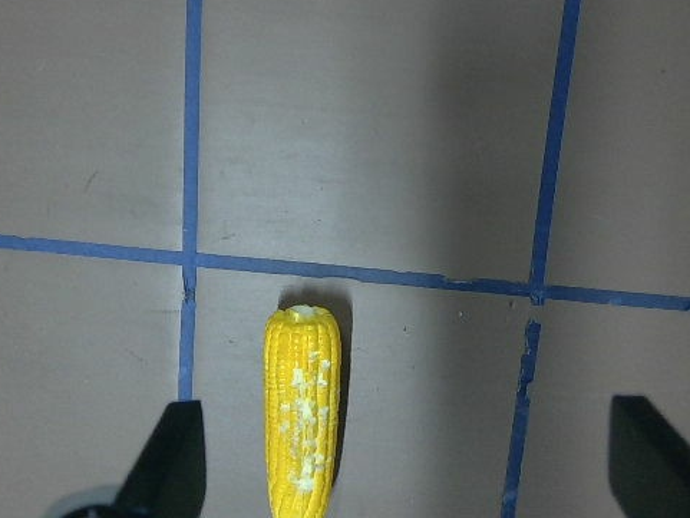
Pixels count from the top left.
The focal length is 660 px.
(1) Give the along-axis distance from the fingertip plane to the corn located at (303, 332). I need it in mm. Answer in JSON.
Solution: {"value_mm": 248}
(2) can u tell if the corn is left or right of gripper
Answer in JSON.
Solution: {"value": "left"}
